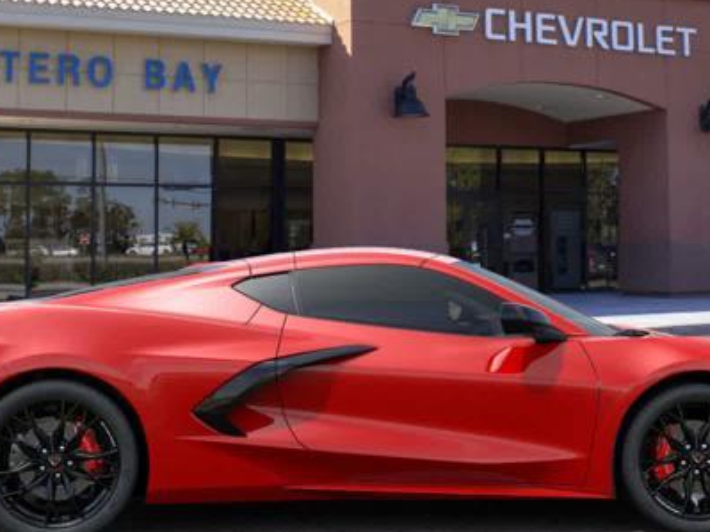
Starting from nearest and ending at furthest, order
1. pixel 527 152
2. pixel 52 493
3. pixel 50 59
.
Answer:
pixel 52 493 < pixel 50 59 < pixel 527 152

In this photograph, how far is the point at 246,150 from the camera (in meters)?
23.8

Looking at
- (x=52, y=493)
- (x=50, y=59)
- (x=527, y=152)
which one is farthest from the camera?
(x=527, y=152)

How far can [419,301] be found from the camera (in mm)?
5152

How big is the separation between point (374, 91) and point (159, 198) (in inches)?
214

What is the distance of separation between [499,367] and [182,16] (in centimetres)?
1635

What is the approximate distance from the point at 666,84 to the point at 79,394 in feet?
68.4

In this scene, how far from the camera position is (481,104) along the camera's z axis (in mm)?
25707

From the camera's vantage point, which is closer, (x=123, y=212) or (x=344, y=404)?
(x=344, y=404)

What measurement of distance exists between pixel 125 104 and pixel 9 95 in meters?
2.03

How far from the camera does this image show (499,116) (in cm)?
2594

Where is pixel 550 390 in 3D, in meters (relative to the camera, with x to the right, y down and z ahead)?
(0.89, 0.56, 4.94)

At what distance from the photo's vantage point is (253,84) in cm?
2103

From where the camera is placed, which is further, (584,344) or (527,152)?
(527,152)

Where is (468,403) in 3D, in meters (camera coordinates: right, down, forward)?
(0.51, 0.62, 4.91)

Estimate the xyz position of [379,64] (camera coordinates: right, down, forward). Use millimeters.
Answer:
(478, -3849, 20780)

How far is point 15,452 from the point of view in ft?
16.1

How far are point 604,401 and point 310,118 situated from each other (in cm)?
1716

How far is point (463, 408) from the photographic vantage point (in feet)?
16.1

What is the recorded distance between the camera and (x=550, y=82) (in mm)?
22361

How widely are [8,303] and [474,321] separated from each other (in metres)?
2.22

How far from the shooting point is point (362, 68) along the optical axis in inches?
810

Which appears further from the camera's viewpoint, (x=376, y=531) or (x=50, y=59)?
(x=50, y=59)
